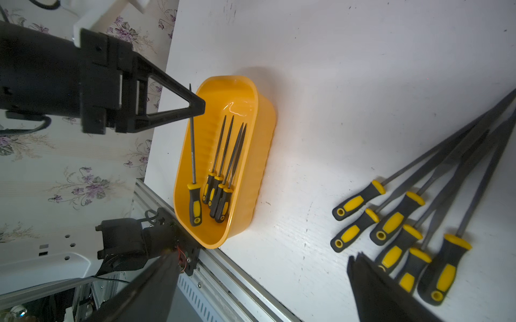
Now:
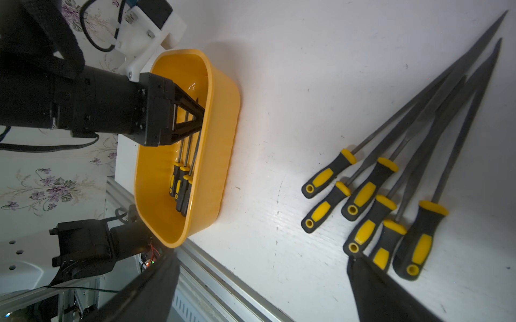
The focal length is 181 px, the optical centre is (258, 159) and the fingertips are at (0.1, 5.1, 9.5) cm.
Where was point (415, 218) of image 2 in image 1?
[439, 248]
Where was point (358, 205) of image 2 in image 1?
[386, 232]
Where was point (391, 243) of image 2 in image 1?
[416, 269]
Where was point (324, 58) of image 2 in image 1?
[358, 98]
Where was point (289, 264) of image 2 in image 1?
[315, 279]
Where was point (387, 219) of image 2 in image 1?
[413, 247]
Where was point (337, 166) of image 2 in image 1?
[367, 195]
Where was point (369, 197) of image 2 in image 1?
[396, 225]
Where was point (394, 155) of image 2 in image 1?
[421, 190]
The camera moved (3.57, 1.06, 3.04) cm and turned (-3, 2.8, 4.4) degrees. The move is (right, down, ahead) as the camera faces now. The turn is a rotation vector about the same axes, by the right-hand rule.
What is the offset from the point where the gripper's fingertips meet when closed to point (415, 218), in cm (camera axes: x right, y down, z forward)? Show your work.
Same point in image 1: (439, 248)
Lens distortion: small
With the camera's turn undone = (439, 248) rotated by (3, -2.8, -4.4) degrees = (424, 220)
Parallax in x = 424 − 415 = 9 px, too small to triangulate
Depth ≈ 15.0 cm
Right of the camera ≈ 13.0 cm
Down from the camera ≈ 4.5 cm
Offset = (right, down, depth) − fingertips = (13.0, 4.5, 15.0) − (0.1, 5.1, 9.5) = (12.9, -0.6, 5.5) cm
Would closing now pinch that exact spot? no
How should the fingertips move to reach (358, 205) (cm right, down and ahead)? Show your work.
Same point in image 1: (386, 232)
Lens distortion: small
With the camera's turn undone = (386, 232) rotated by (3, -2.8, -4.4) degrees = (376, 210)
Parallax in x = 376 − 358 = 18 px
Pixels from centre = 376 − 258 = 118 px
Depth = (focal length × move right − pixels from centre × move ahead) ÷ parallax = (181 × 3.57 − 118 × 3.04) ÷ 18 = (646.17 − 358.72) ÷ 18 = 287.45 ÷ 18 = 16.0 cm
Right of the camera ≈ 8.9 cm
Down from the camera ≈ 3.7 cm
Offset = (right, down, depth) − fingertips = (8.9, 3.7, 16.0) − (0.1, 5.1, 9.5) = (8.8, -1.4, 6.5) cm
Would closing now pinch that exact spot? no
